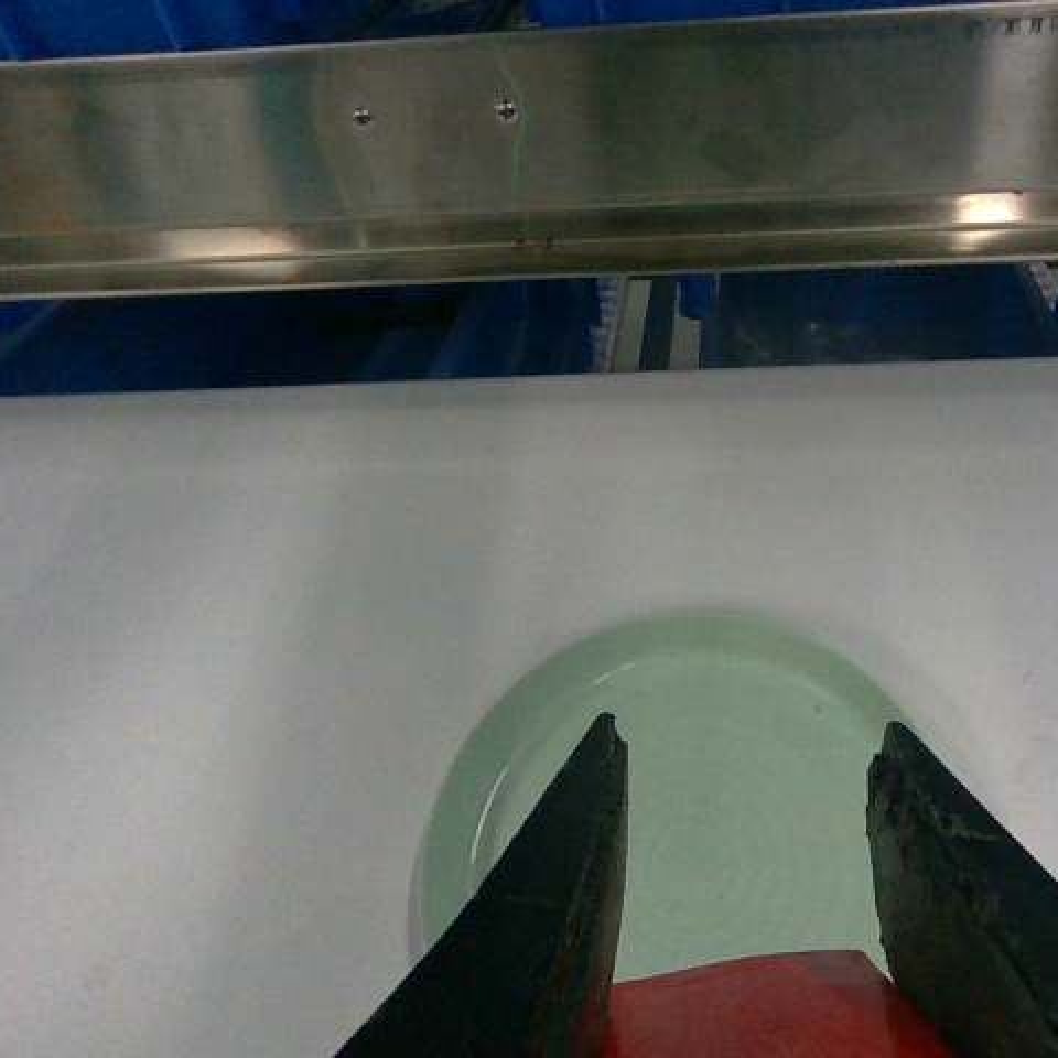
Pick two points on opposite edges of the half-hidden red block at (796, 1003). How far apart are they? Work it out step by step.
Real size ~ 3.0 cm
Opposite edges: (611, 1003), (907, 1003)
Apparent size = 907 - 611 = 296 px
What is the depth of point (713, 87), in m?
0.321
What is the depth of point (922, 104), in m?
0.324
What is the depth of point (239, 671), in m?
0.378
